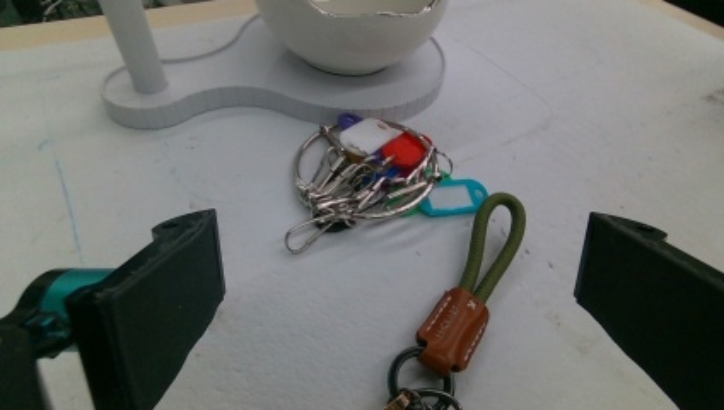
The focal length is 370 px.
Query: how much deeper in the frame is point 149,64 than point 139,245
In mm, please. Roughly is fine. Number only.
Result: 43
Query: how much deeper in the frame is point 366,58 than point 588,386
In mm, please. Roughly is fine. Number only.
Result: 78
Query: how much deeper in the frame is point 595,337 than point 248,364
In mm, please. Roughly is fine. Number only.
Result: 27
Query: Find the distance between point 248,364 and point 149,64. In mm, please. Roughly is fine. Number only.
Result: 188
Query: How far away does point 376,87 sit from the point where this was shot? In mm, please. Roughly is fine. Number only.
Result: 268
Query: Length of the straight line joining point 139,245 and point 376,87? In mm, please. Roughly is fine. Number only.
Result: 181
